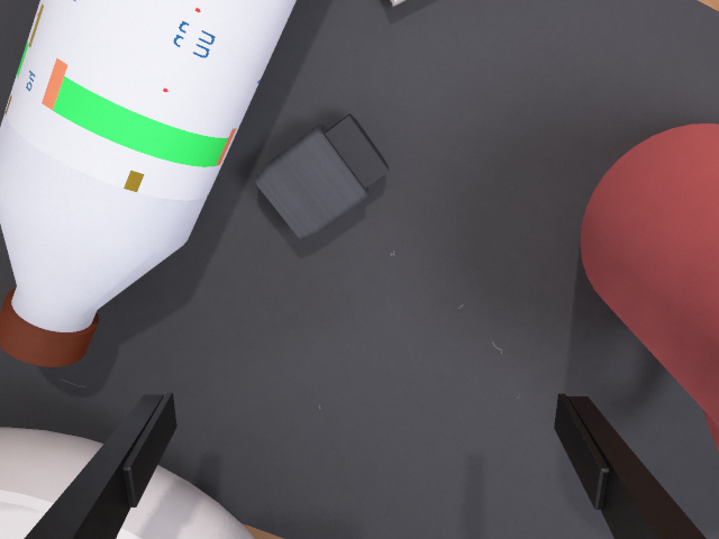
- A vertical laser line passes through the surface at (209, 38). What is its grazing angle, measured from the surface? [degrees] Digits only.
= 51
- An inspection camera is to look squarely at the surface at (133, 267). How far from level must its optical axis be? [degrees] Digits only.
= 30
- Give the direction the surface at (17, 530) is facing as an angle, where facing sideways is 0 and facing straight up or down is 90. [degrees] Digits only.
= 90
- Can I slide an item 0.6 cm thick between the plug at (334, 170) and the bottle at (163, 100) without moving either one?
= yes
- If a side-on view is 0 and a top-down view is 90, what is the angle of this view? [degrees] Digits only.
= 70
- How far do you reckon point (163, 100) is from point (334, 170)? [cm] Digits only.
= 6.4
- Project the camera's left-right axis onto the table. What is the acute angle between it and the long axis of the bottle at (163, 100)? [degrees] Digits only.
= 62
